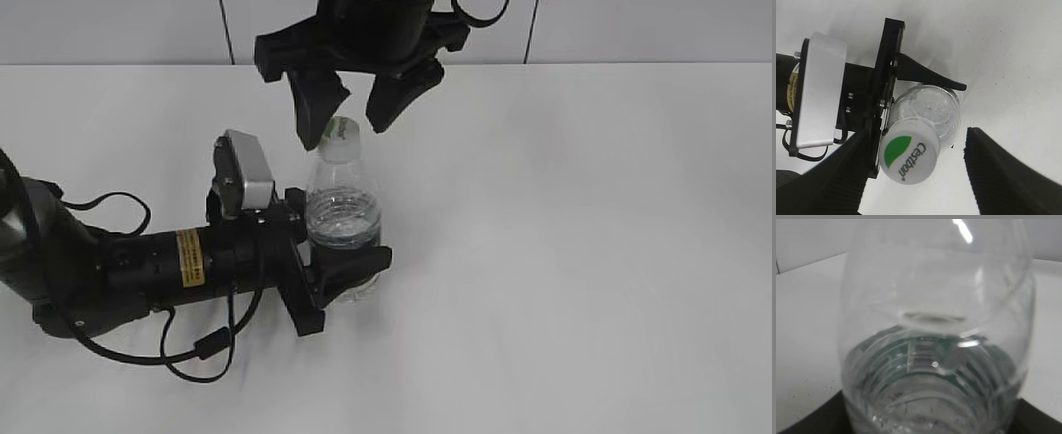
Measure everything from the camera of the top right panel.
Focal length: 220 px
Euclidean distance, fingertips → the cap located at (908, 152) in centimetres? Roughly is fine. 1 centimeter
